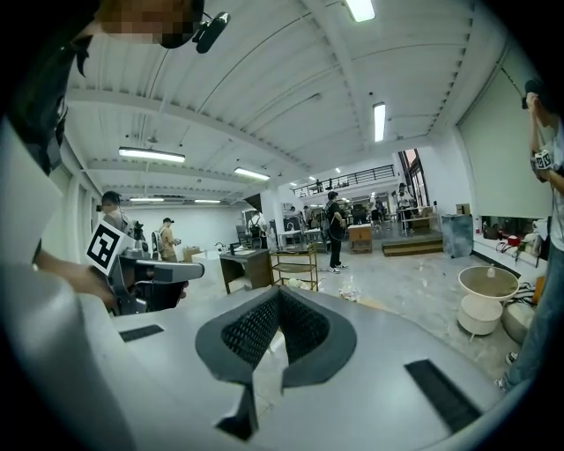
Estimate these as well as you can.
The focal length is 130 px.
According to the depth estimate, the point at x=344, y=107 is 1.69 meters from the camera.
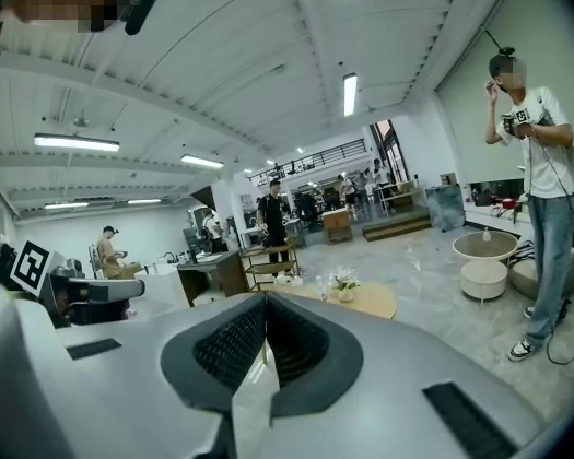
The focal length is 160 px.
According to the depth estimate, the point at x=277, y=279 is 1.25 meters from the camera.
